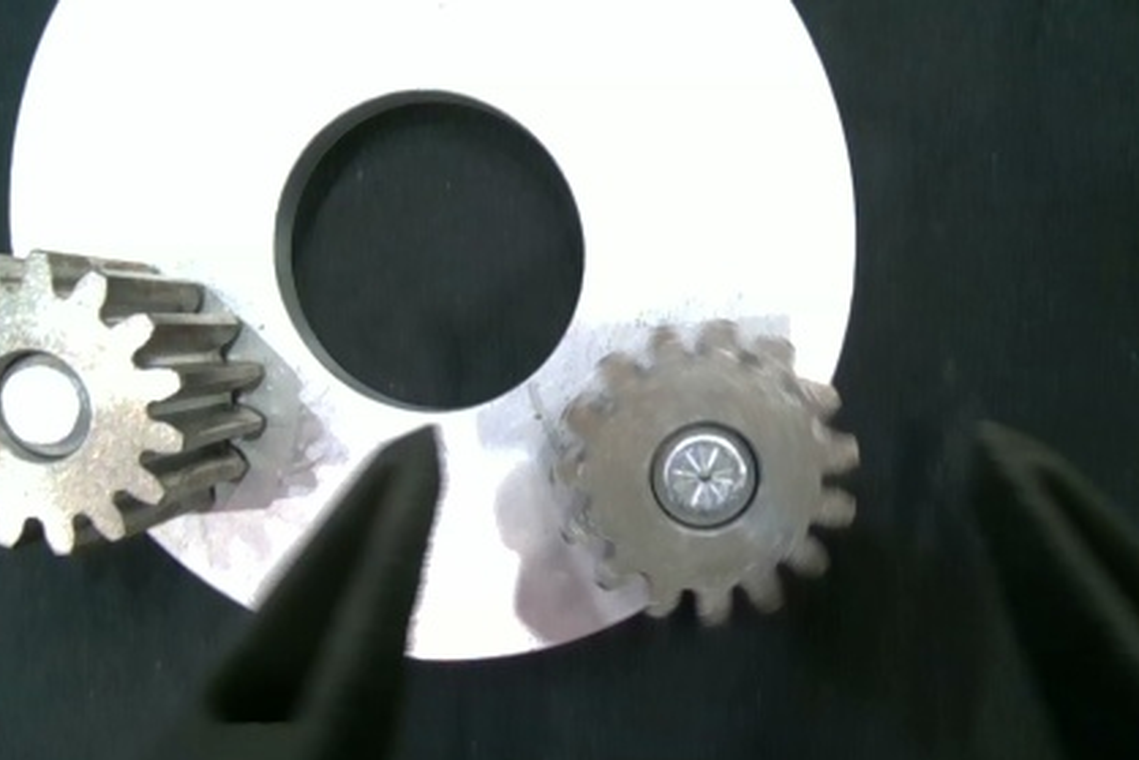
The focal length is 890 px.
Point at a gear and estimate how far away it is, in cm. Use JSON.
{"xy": [701, 458], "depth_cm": 12.1}
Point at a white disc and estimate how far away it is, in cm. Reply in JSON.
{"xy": [663, 91], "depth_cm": 13.8}
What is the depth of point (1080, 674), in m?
0.093
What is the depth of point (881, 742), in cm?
16.3
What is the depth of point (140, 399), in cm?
11.9
